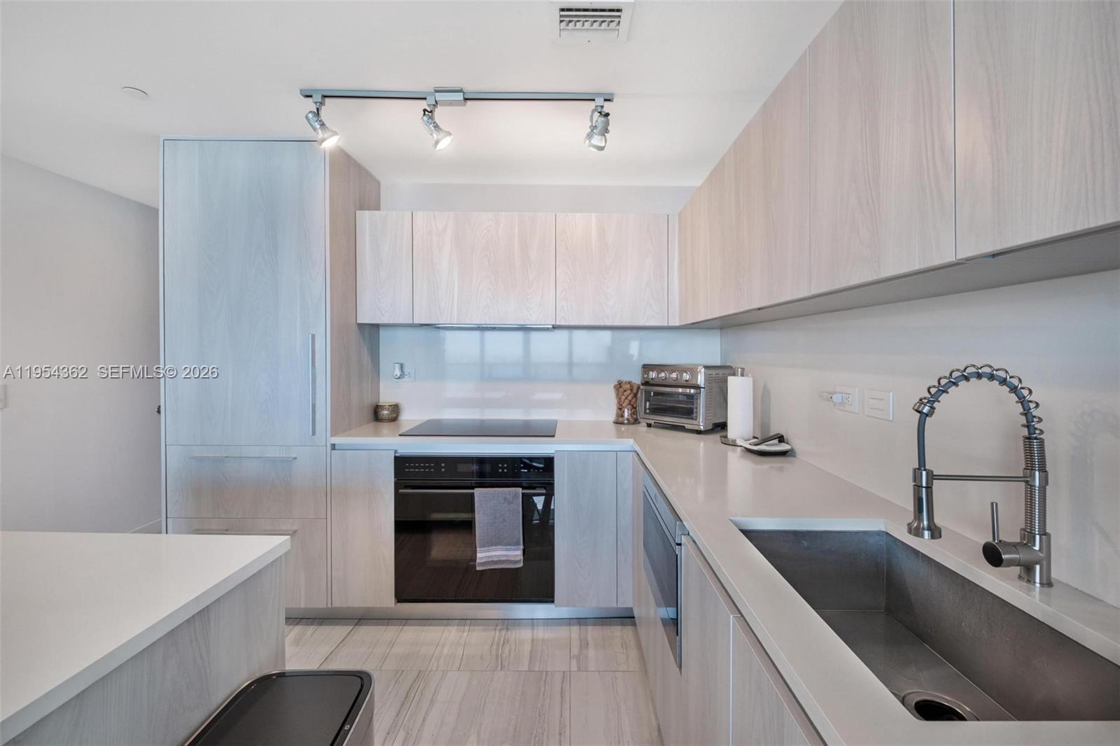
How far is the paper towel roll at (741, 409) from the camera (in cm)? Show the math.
Edge pixels: (740, 375), (740, 442)
Actual size ≈ 30.6 cm
Size in the image = 442 - 375 = 67 px
Focal length ≈ 470 px
Distance = focal length · actual size / size in the image = 470 · 30.6 / 67 = 214.7 cm
